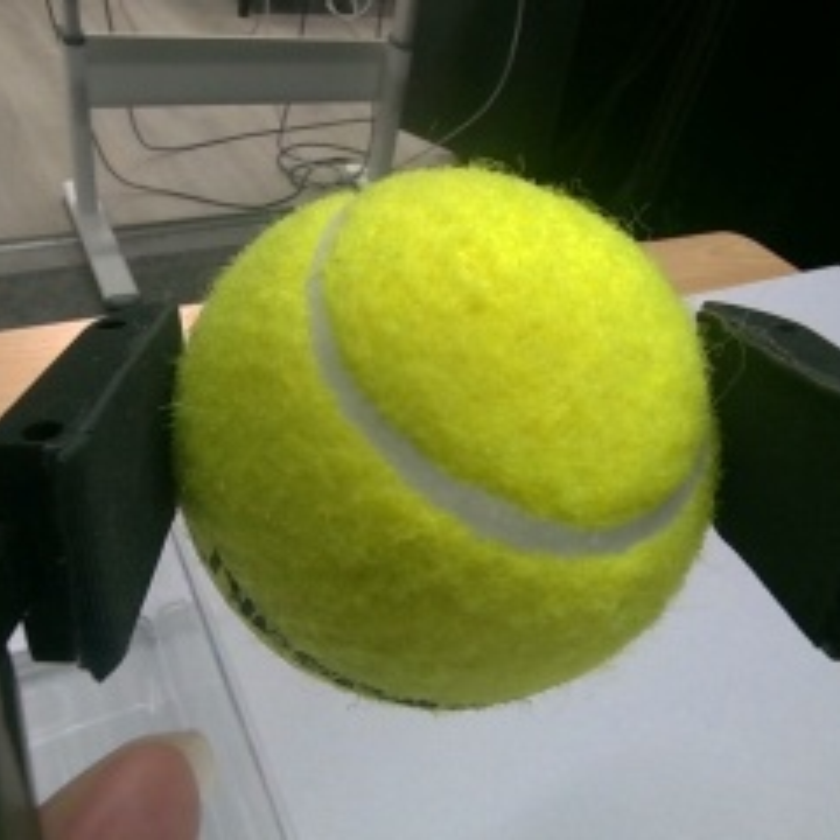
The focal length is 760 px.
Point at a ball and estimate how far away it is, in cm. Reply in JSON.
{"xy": [442, 428], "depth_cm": 6.4}
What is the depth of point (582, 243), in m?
0.07
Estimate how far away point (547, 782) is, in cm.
25.6
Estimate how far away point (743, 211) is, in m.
1.45
